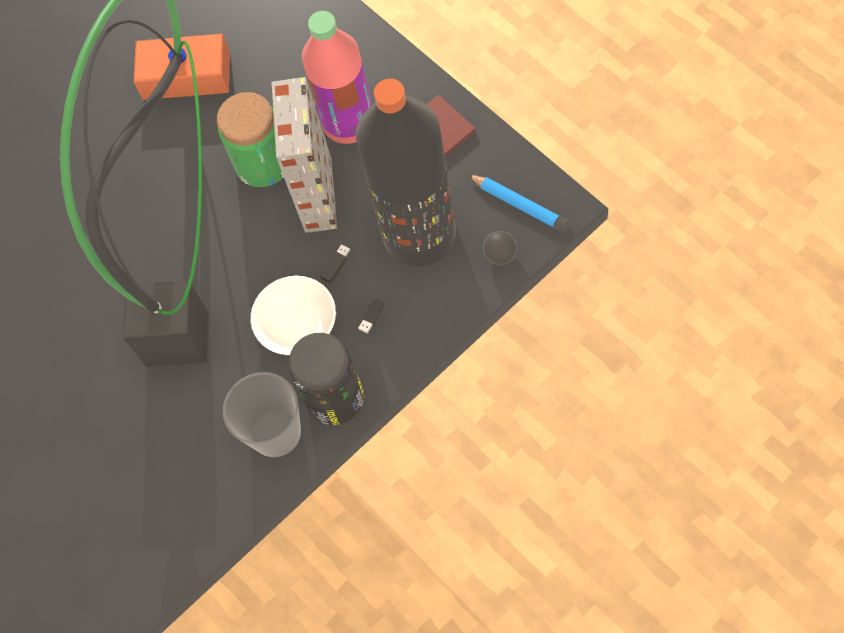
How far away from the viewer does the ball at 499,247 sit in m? About 1.55 meters
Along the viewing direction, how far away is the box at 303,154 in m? About 1.46 meters
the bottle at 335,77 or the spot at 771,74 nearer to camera The bottle at 335,77
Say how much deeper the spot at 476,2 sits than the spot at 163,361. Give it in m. About 0.96 meters
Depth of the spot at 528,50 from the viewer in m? About 2.48 meters
